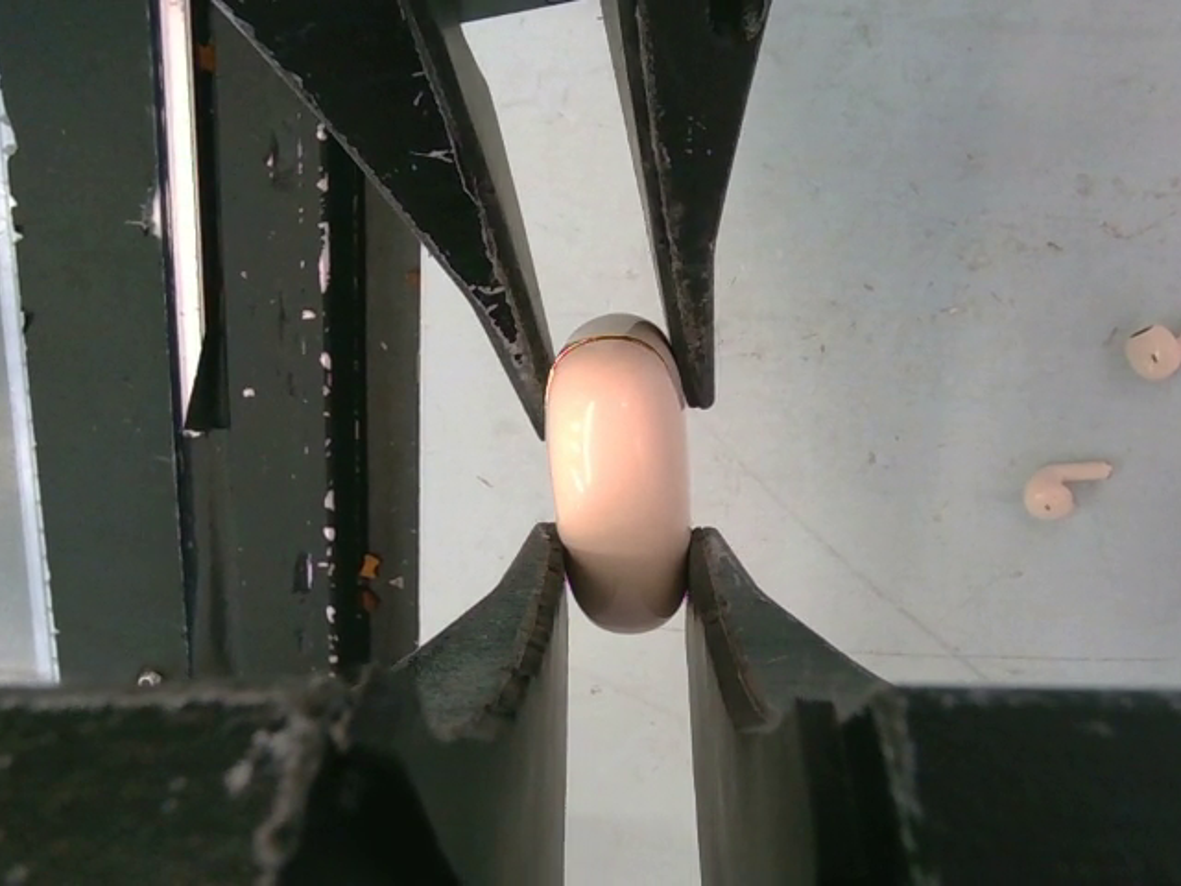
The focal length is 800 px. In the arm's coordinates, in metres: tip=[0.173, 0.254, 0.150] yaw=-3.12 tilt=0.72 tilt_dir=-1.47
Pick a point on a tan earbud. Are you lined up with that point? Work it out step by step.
Tan earbud: at (1157, 349)
Going straight down, the gripper lands at: (630, 539)
Offset right in the image: about 0.164 m
Offset up in the image: about 0.026 m
Image right, in the arm's axes = (cos(yaw), sin(yaw)) = (cos(-3.12), sin(-3.12)) = (-1.000, -0.022)
Image up, in the arm's axes = (-sin(yaw), cos(yaw)) = (0.022, -1.000)
Move = offset right * image right + offset up * image up = 0.164 * (-1.000, -0.022) + 0.026 * (0.022, -1.000) = (-0.163, -0.030) m
New position = tip + move = (0.173, 0.254) + (-0.163, -0.030) = (0.010, 0.224) m
Length of the move = sqrt((-0.163)^2 + (-0.030)^2) = 0.166 m
Lined up (within 0.02 m)? 0.166 >= 0.02, so no
